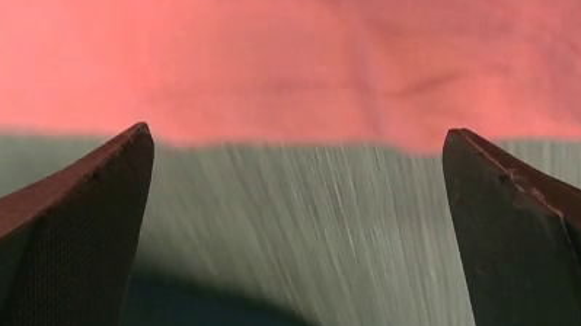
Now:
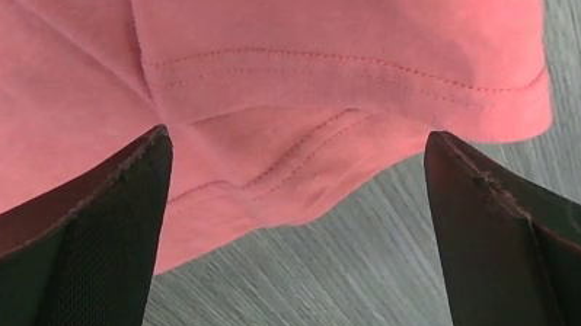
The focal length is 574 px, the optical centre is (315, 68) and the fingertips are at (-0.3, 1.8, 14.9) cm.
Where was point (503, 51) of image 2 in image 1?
out of view
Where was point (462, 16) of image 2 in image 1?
out of view
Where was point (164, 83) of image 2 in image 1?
out of view
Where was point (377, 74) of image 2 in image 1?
[546, 45]
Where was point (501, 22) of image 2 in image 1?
out of view
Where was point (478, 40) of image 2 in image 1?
out of view
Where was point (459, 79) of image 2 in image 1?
out of view
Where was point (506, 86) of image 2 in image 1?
out of view
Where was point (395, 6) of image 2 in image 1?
out of view
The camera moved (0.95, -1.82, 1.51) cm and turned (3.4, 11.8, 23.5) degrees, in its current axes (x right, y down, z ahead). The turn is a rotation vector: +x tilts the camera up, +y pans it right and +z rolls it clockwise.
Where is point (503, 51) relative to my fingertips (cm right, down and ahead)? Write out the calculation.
In image 1: out of view, so can't triangulate
Depth by eye ≈ 15.1 cm
Right of the camera = (x - centre x) · depth / focal length = (503 - 315) · 15.1 / 574 = 4.9 cm
Down from the camera = (y - centre y) · depth / focal length = (51 - 68) · 15.1 / 574 = -0.4 cm
Offset = (right, down, depth) - fingertips = (4.9, -0.4, 15.1) - (-0.3, 1.8, 14.9) = (5.2, -2.2, 0.2) cm
Between the fingers? no
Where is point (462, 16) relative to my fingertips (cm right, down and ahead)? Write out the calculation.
In image 1: out of view, so can't triangulate
Depth by eye ≈ 14.7 cm
Right of the camera = (x - centre x) · depth / focal length = (462 - 315) · 14.7 / 574 = 3.8 cm
Down from the camera = (y - centre y) · depth / focal length = (16 - 68) · 14.7 / 574 = -1.3 cm
Offset = (right, down, depth) - fingertips = (3.8, -1.3, 14.7) - (-0.3, 1.8, 14.9) = (4.1, -3.1, -0.2) cm
Between the fingers? no
